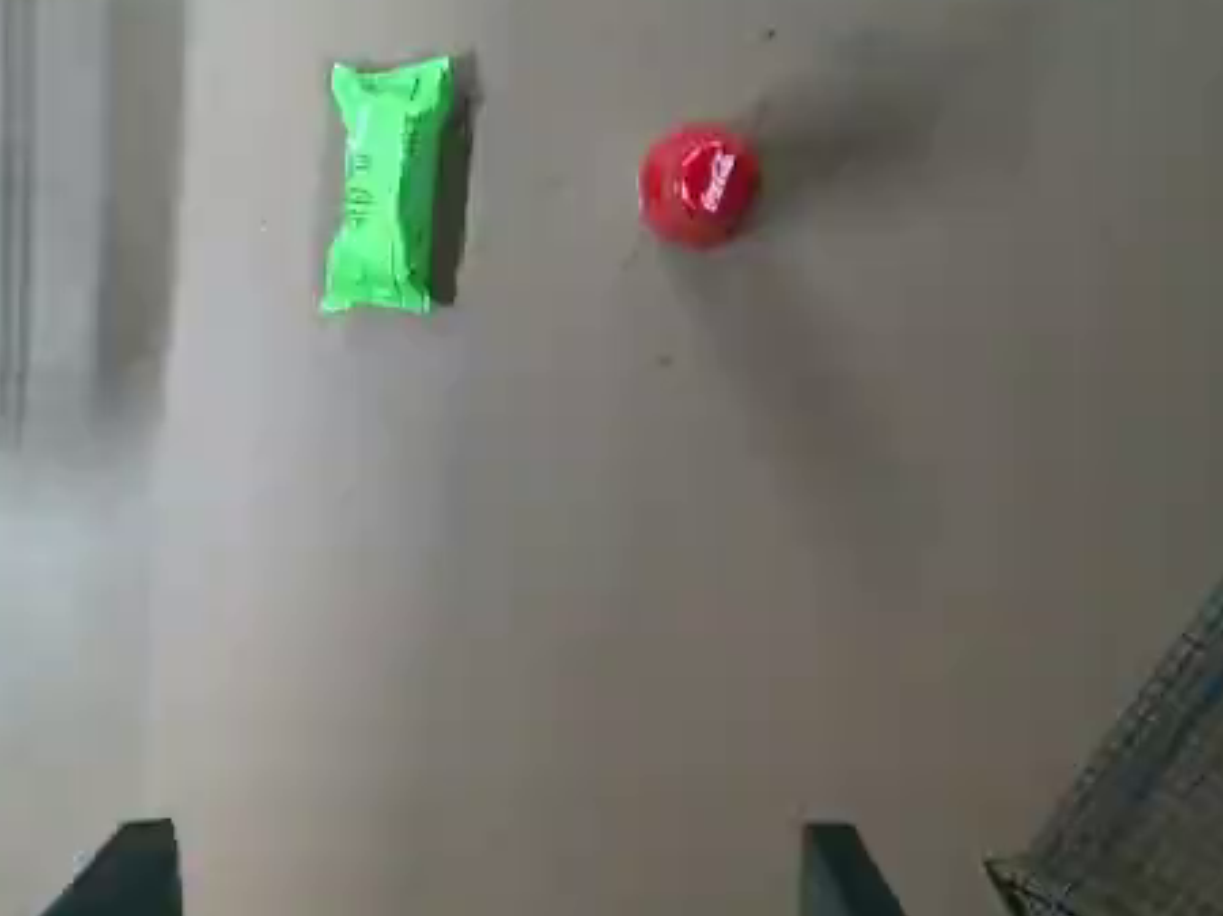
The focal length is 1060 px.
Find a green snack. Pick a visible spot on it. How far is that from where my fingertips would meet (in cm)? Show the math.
Where the fingertips would meet: at (498, 832), depth ≈ 15.6 cm
Green snack: at (392, 183), depth ≈ 50.8 cm
Ahead = object depth - fingertip depth = 50.8 - 15.6 = 35.2 cm
Right of the fingertips ≈ -7.0 cm
Down from the fingertips ≈ -19.0 cm
Distance = √(ahead² + right² + down²) = √(35.2² + (-7.0)² + (-19.0)²) = 40.6 cm
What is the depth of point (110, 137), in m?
0.55
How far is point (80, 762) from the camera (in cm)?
62.8
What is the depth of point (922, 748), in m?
0.59
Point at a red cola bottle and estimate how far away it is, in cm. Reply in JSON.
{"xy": [702, 183], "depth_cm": 36.1}
